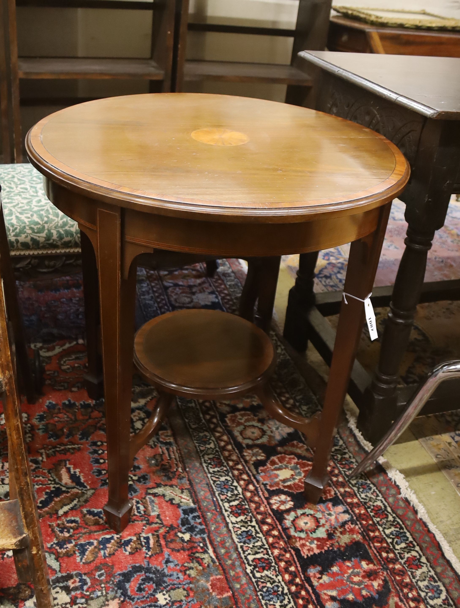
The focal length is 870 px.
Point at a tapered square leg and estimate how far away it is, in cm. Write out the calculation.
Position in the image: (116, 361)
Endpoints: (113, 210), (118, 531)
Size in the image = √((118 − 113)² + (531 − 210)²) = 321 px
True size ≈ 54.1 cm
Depth = focal length × true size ÷ size in the image = 870 × 54.1 ÷ 321 = 146.6 cm
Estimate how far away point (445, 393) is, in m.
1.852
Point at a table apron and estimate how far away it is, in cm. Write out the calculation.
Position in the image: (217, 230)
Endpoints: (50, 199), (370, 233)
Size in the image = √((370 − 50)² + (233 − 199)²) = 322 px
True size ≈ 49.8 cm
Depth = focal length × true size ÷ size in the image = 870 × 49.8 ÷ 322 = 134.6 cm
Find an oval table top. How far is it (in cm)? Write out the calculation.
Position in the image: (217, 157)
Endpoints: (26, 142), (405, 172)
Size in the image = √((405 − 26)² + (172 − 142)²) = 380 px
True size ≈ 64.1 cm
Depth = focal length × true size ÷ size in the image = 870 × 64.1 ÷ 380 = 146.8 cm
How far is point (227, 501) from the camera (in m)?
1.705
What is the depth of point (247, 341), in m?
1.876
